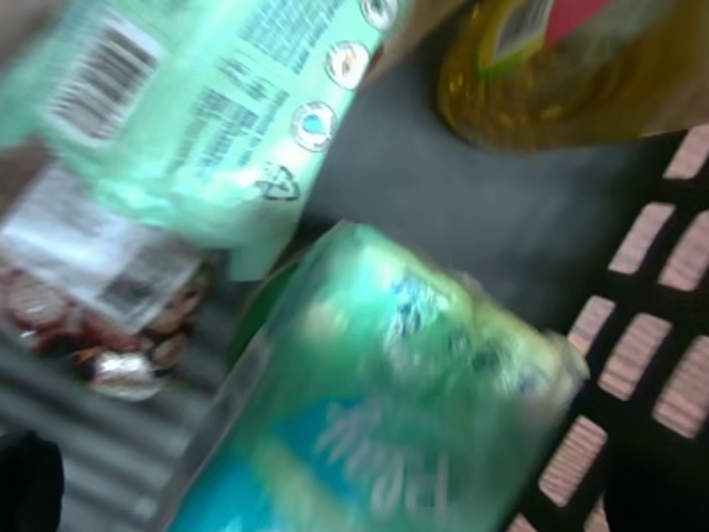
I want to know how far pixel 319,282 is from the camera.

about 10 cm

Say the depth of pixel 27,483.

about 9 cm

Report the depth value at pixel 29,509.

about 9 cm

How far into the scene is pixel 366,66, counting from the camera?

about 15 cm

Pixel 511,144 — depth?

about 17 cm

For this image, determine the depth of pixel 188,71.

about 14 cm

